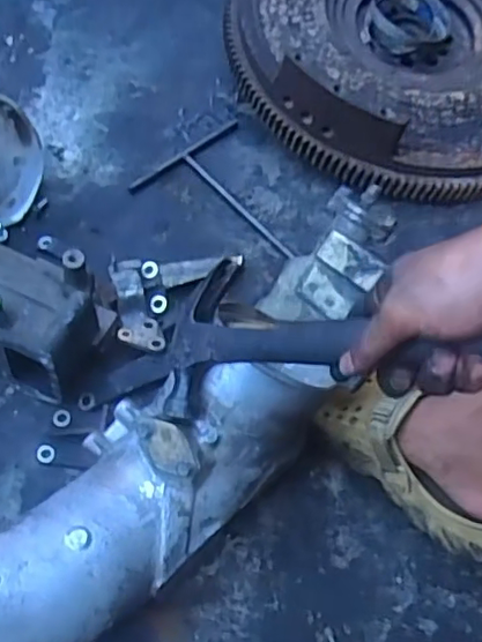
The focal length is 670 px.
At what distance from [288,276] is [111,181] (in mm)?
314

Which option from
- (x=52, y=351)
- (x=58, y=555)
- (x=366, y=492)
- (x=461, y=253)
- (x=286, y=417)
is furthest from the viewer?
(x=366, y=492)

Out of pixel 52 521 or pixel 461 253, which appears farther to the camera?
pixel 52 521

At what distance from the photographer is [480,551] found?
2.059 ft

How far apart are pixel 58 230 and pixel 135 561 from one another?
0.445 m

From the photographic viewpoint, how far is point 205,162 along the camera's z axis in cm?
89.9

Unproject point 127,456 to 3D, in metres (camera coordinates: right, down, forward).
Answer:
(-0.102, 0.123, 0.588)

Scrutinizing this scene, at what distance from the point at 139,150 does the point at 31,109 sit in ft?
0.504

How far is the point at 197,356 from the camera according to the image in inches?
21.02

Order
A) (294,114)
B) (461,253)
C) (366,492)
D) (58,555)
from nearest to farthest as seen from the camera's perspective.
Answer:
(461,253) → (58,555) → (366,492) → (294,114)

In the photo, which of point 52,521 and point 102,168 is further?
point 102,168

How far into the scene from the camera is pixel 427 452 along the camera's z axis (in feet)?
2.084

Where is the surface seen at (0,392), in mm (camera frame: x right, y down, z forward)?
(-267, 78, 712)

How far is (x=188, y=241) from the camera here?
84.2 centimetres

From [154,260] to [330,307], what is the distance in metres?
0.246

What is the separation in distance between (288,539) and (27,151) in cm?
55.5

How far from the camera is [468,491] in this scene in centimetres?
63.0

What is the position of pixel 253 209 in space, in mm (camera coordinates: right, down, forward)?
(12, -136, 876)

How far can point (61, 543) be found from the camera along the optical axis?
50.9cm

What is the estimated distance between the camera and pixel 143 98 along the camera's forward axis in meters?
0.933

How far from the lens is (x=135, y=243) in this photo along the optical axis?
2.727 feet

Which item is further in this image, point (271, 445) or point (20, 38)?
point (20, 38)

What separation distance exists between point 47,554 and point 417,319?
33.0 cm
